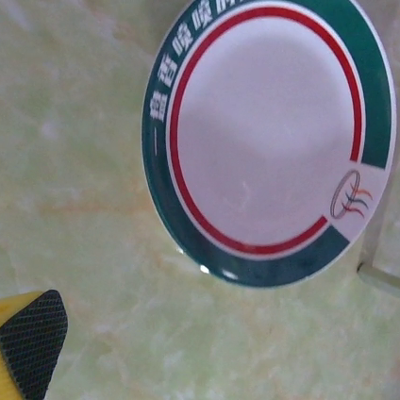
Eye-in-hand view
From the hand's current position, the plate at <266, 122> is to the right.
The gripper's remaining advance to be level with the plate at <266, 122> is 0.160 m.
